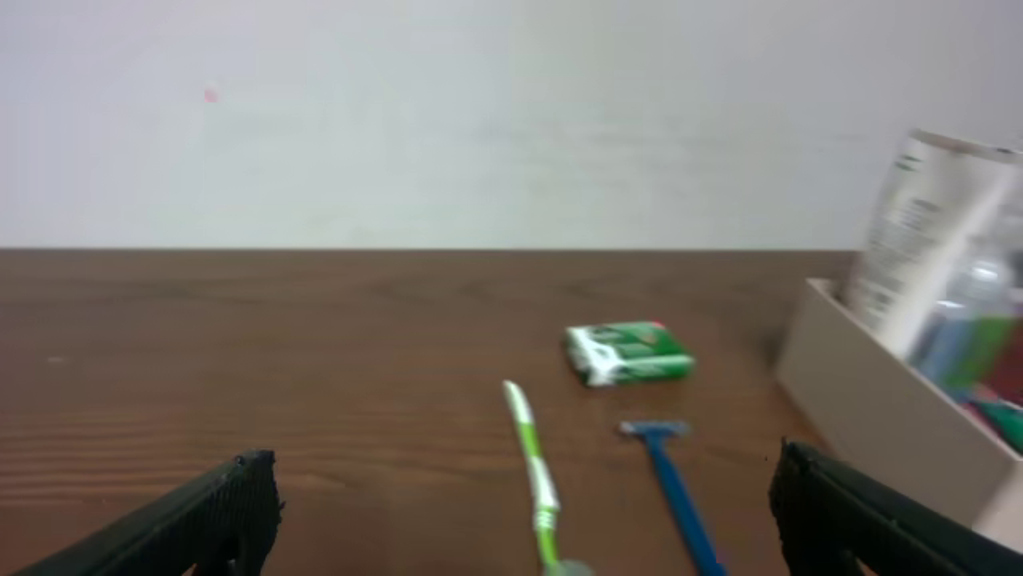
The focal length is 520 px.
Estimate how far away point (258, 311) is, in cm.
47.4
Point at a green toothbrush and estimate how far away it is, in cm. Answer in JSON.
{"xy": [541, 485], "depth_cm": 30.9}
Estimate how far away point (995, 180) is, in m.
0.282
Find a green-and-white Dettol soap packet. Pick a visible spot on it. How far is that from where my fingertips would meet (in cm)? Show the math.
Where the fingertips would meet: at (510, 473), depth ≈ 9.5 cm
Green-and-white Dettol soap packet: at (627, 352), depth ≈ 40.8 cm
Ahead = object depth − fingertip depth = 40.8 − 9.5 = 31.3 cm
Right of the fingertips ≈ 8.9 cm
Down from the fingertips ≈ 1.6 cm
Total distance = √(ahead² + right² + down²) = √(31.3² + 8.9² + 1.6²) = 32.6 cm
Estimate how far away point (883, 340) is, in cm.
33.9
